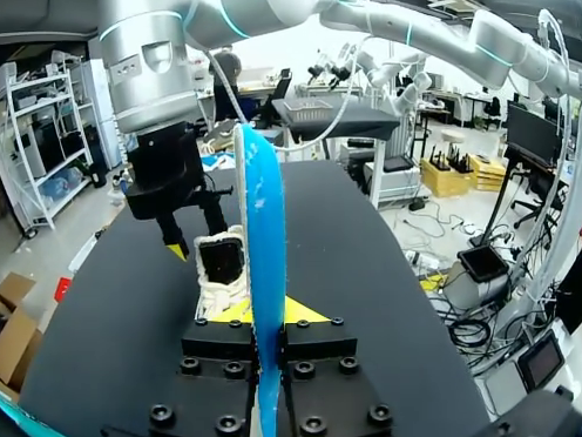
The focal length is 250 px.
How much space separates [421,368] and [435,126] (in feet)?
16.862

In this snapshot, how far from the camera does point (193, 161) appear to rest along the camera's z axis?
0.260 metres

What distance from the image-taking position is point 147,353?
0.271 metres

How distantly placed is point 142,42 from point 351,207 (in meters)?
0.510

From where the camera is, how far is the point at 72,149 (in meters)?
2.220

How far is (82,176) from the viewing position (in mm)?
2433

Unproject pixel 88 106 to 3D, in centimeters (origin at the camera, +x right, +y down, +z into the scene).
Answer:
(-291.8, -161.8, 243.0)

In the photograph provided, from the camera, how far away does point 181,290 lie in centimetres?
37.3

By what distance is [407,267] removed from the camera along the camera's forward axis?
397 millimetres

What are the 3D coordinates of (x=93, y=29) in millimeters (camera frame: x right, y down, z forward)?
(-3518, -3422, 2371)

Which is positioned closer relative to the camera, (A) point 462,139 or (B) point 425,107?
(B) point 425,107

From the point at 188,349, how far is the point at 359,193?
0.593 metres

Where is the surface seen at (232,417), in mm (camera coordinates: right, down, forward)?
(-13, 51, 47)

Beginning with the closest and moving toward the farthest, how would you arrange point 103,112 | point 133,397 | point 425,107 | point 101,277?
point 133,397 → point 101,277 → point 425,107 → point 103,112

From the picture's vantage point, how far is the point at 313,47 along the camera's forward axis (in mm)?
3855

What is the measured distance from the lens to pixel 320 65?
1.912 m

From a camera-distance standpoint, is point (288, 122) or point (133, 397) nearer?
point (133, 397)

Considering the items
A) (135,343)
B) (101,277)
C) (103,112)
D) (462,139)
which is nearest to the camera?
(135,343)

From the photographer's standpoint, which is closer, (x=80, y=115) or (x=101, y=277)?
(x=101, y=277)

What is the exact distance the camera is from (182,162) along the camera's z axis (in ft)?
0.791

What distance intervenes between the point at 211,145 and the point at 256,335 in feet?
4.827

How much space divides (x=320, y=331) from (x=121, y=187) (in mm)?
2080

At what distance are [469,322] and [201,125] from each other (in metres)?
4.633
